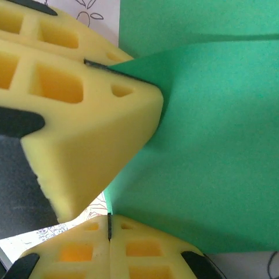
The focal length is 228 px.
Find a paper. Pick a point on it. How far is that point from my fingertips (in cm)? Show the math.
Where the fingertips would meet: pixel (109, 225), depth ≈ 9.3 cm
Paper: pixel (210, 145), depth ≈ 5.5 cm
Forward = object depth - fingertip depth = 5.5 - 9.3 = -3.8 cm
Right of the fingertips ≈ 2.4 cm
Down from the fingertips ≈ -3.4 cm
Total distance = √(forward² + right² + down²) = √((-3.8)² + 2.4² + (-3.4)²) = 5.6 cm
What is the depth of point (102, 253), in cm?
6.2
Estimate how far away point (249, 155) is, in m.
0.050
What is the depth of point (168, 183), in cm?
6.7
